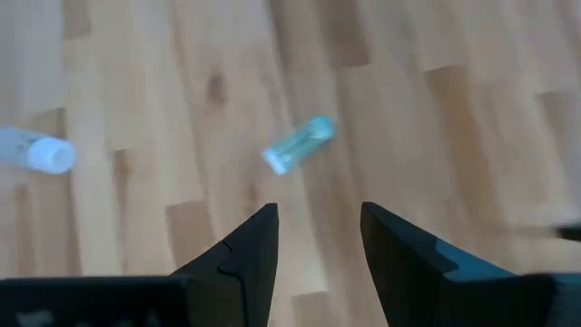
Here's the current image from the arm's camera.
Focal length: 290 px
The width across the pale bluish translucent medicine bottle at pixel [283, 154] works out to 2.3 centimeters.
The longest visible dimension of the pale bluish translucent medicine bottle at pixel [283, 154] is 6.5 centimeters.
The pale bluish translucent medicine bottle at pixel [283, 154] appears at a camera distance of 25.2 centimeters.
